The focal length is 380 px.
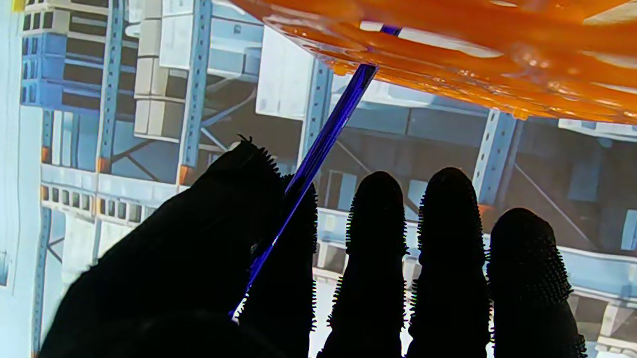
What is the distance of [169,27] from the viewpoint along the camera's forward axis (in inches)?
18.65

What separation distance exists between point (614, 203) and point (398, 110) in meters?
0.309

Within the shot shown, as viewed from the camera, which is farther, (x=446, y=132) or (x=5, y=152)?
(x=5, y=152)

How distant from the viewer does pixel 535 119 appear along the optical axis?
45.3 cm

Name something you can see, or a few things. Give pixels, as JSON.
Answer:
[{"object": "thin blue glass rod", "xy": [335, 121]}, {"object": "rack", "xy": [543, 10]}]

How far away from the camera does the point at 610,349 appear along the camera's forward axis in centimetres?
48.6

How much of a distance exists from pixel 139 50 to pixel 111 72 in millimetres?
42

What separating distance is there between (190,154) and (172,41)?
0.136m

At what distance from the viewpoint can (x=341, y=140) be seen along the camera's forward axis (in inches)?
18.73

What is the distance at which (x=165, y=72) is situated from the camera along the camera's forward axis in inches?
18.92

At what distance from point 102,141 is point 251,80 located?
0.650 feet

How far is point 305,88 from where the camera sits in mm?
472

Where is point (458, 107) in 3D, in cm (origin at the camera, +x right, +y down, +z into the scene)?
(17.3, -8.8, 45.9)

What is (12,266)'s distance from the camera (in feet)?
1.712

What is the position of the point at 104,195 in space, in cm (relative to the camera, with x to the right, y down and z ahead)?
(-26.5, 2.1, 49.9)

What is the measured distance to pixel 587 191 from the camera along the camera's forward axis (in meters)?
0.462

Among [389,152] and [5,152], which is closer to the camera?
[389,152]
